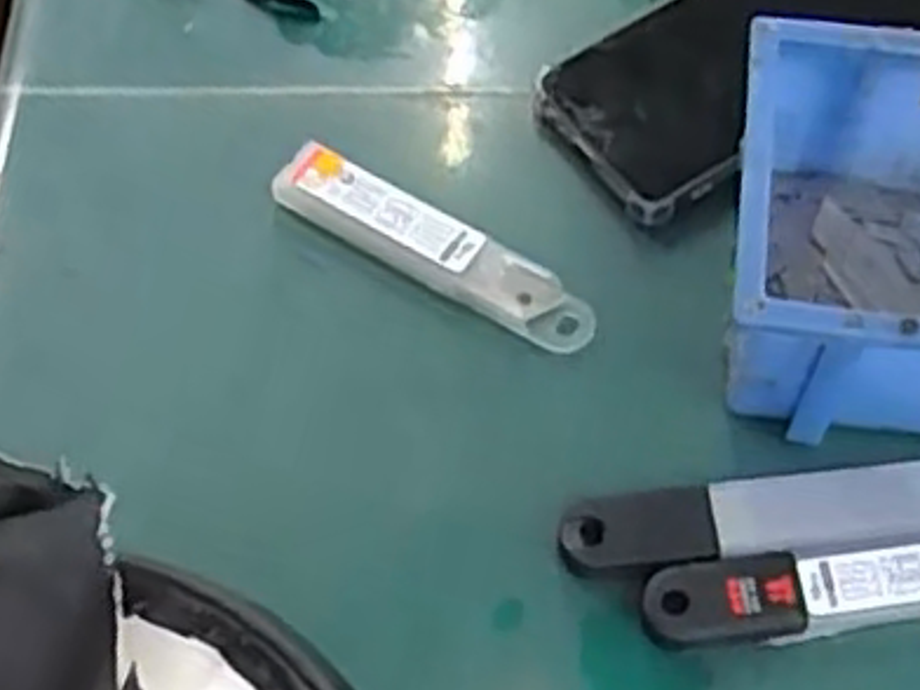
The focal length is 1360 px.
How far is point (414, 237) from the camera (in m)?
0.475
